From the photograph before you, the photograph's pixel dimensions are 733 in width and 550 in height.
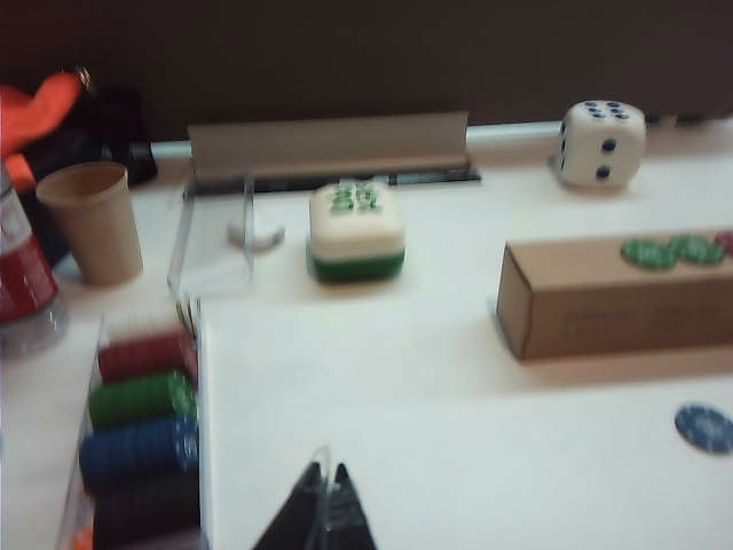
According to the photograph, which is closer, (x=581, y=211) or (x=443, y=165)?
(x=581, y=211)

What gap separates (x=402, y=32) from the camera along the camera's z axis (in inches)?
26.39

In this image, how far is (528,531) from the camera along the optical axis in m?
0.294

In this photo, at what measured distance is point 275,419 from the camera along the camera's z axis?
0.361 metres

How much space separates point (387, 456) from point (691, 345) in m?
0.256

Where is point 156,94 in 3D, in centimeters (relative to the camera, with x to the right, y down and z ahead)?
(-28.8, -23.9, 68.6)

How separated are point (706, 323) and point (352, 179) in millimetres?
428

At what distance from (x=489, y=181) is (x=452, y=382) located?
34.7cm

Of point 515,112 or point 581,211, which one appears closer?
point 581,211

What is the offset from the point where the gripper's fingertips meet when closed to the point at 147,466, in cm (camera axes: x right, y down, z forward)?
(-12.0, 7.0, 20.0)

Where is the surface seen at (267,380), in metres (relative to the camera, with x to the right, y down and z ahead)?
(-0.082, 0.079, 0.391)

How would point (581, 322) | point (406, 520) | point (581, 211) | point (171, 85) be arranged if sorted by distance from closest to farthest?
point (406, 520) → point (581, 322) → point (581, 211) → point (171, 85)

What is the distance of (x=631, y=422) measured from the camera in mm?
354

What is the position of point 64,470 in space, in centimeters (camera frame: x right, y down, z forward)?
(-19.8, 12.4, 33.2)

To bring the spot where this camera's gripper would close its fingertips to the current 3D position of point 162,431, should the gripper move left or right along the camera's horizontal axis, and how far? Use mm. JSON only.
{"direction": "left", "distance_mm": 116}

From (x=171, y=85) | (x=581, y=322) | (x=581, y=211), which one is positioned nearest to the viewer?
(x=581, y=322)

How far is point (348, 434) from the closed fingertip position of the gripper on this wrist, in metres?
0.264

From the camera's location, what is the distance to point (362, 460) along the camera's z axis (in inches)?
13.14

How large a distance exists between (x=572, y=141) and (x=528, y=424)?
0.389 m

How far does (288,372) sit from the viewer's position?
0.397m

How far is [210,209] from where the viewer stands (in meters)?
0.599

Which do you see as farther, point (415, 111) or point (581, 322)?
point (415, 111)

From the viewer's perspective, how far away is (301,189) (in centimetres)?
65.3

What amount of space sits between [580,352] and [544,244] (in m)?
0.088

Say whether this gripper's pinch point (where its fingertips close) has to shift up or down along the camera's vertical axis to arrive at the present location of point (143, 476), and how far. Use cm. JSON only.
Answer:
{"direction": "down", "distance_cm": 7.3}

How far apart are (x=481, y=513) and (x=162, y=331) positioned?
0.254 metres

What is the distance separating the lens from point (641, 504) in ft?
1.003
